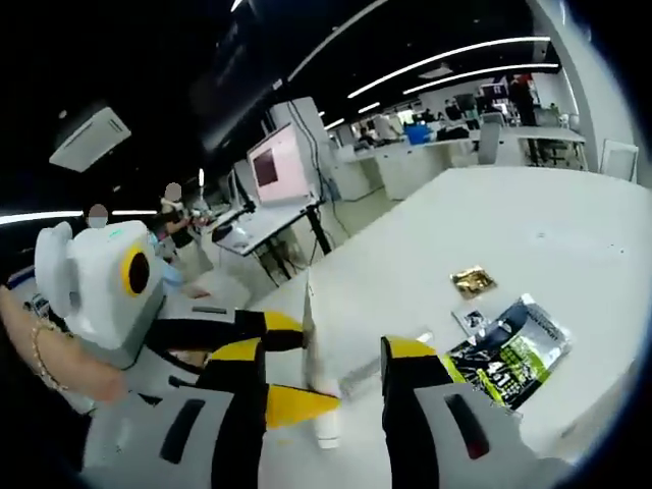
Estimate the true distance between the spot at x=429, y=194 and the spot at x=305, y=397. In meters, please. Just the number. 0.766
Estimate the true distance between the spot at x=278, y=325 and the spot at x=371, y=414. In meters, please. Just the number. 0.157
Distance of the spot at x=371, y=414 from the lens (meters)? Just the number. 0.182
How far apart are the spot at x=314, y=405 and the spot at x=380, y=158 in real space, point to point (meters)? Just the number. 2.963
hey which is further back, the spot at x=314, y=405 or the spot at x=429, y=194 spot at x=429, y=194
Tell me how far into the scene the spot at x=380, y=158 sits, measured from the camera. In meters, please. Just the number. 2.662
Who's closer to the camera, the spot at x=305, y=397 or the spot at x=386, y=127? spot at x=305, y=397
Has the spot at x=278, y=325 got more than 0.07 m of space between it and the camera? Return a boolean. true
